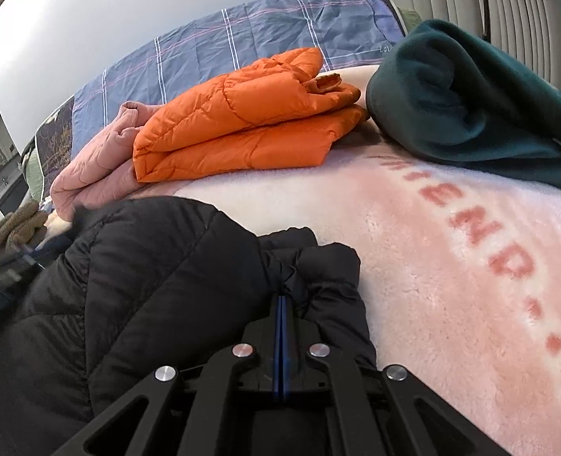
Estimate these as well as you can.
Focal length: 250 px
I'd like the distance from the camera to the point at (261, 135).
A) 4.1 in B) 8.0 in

B) 8.0 in

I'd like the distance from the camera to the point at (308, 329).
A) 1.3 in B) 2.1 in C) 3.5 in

C) 3.5 in

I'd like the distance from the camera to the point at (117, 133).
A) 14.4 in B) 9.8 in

B) 9.8 in

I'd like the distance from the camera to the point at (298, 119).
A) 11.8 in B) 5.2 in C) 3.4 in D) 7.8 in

D) 7.8 in

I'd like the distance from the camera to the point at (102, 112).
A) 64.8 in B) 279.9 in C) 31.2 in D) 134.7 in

C) 31.2 in

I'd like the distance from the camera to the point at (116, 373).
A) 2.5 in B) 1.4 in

A) 2.5 in

